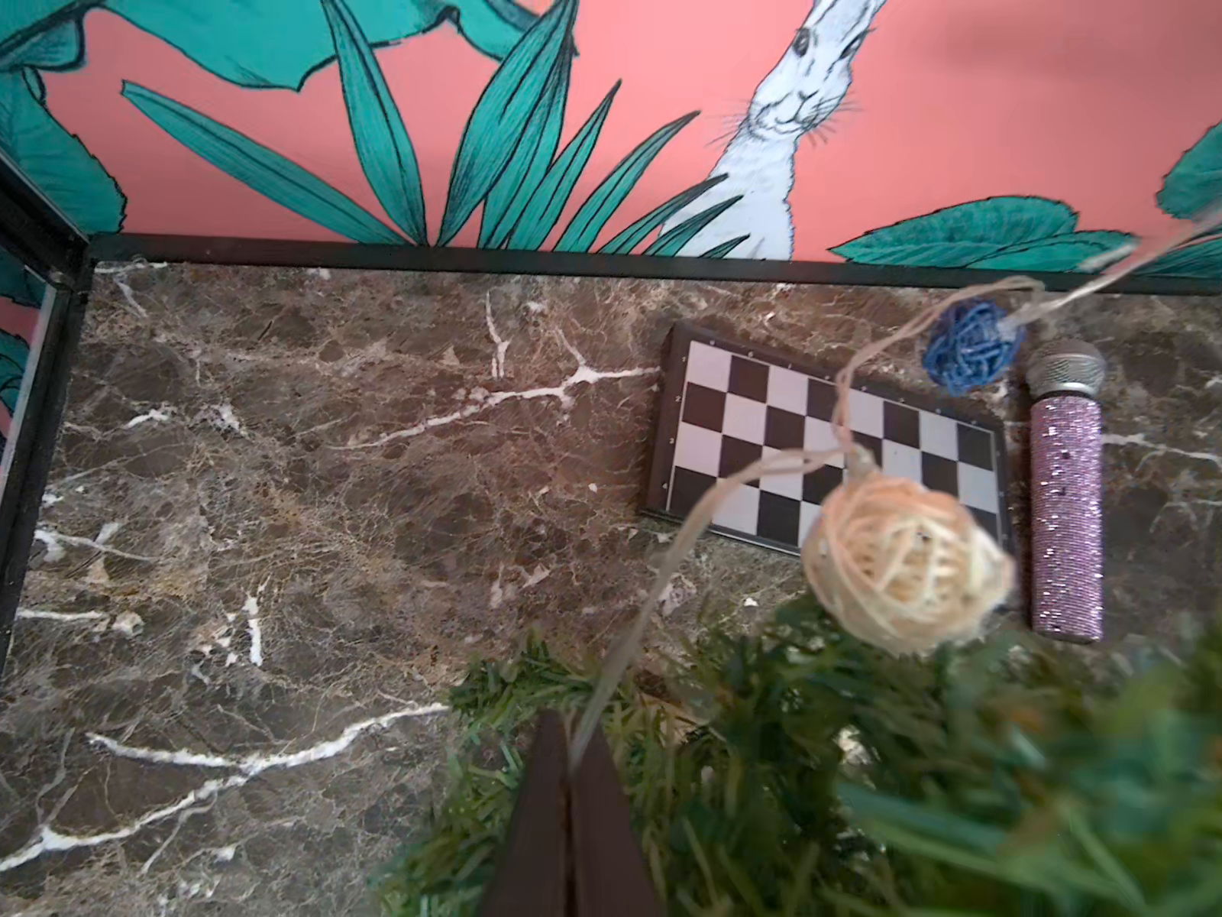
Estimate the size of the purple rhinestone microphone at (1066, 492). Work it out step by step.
Physical size ≈ 23.1 cm
Opposite edges: (1066, 341), (1066, 639)
Apparent size = 639 - 341 = 298 px
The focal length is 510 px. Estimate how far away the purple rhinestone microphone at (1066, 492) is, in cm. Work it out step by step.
Depth = focal length · physical size / apparent size = 510 · 23.1 / 298 = 39.5 cm
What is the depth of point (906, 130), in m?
0.38
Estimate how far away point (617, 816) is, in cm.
6.8
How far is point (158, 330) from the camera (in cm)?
36.5
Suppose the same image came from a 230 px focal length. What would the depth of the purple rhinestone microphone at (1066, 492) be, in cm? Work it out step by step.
Depth = focal length · physical size / apparent size = 230 · 23.1 / 298 = 17.8 cm
